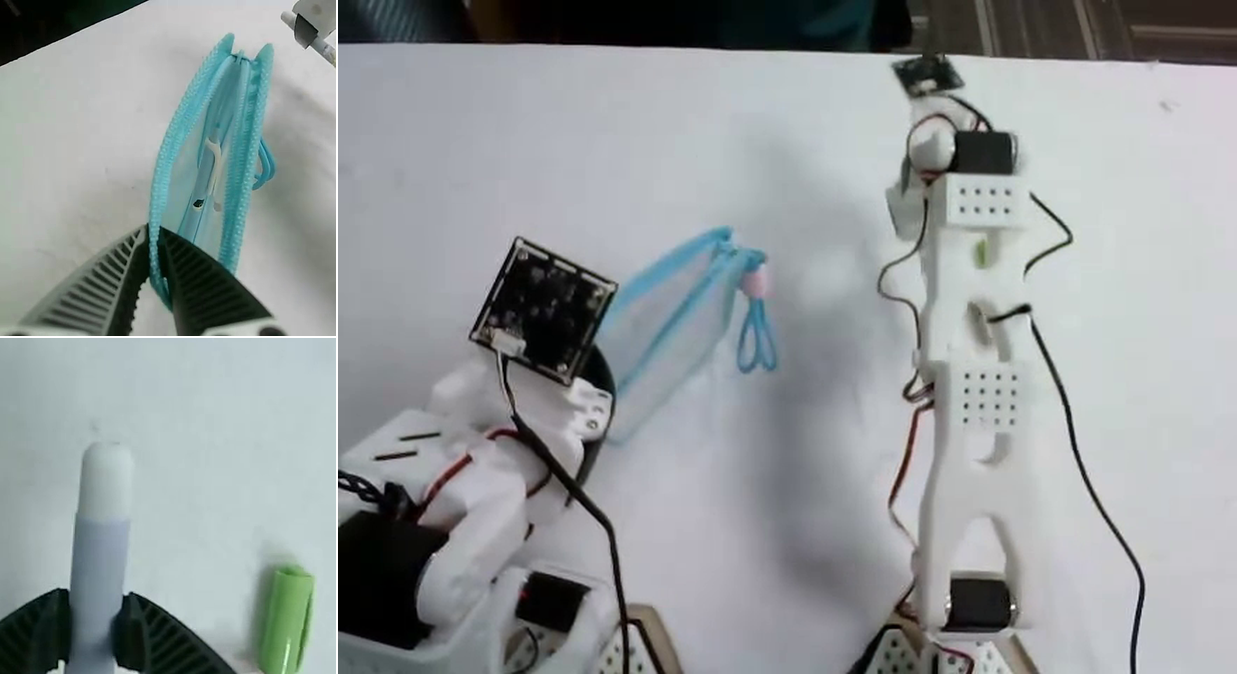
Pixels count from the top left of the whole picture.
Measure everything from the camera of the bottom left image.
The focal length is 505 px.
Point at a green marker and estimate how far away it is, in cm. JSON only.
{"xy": [288, 619], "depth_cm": 18.0}
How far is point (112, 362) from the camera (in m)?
0.174
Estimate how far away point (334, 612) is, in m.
0.193
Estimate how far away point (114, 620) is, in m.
0.136
